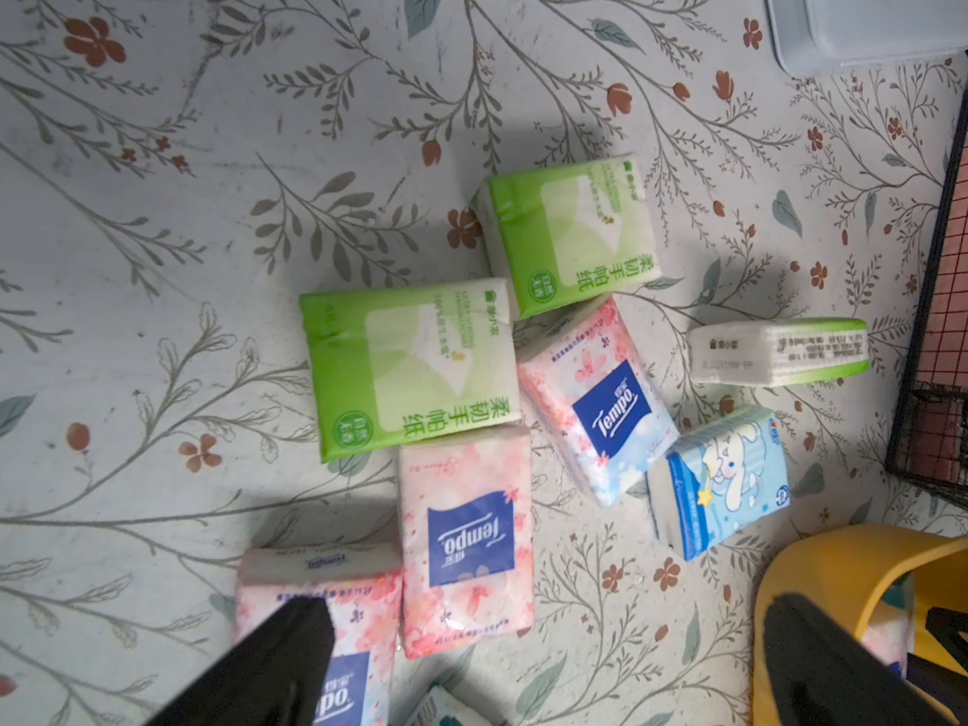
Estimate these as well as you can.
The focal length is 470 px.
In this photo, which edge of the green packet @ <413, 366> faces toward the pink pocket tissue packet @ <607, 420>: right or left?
right
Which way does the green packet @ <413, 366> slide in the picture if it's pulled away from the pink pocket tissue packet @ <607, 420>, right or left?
left
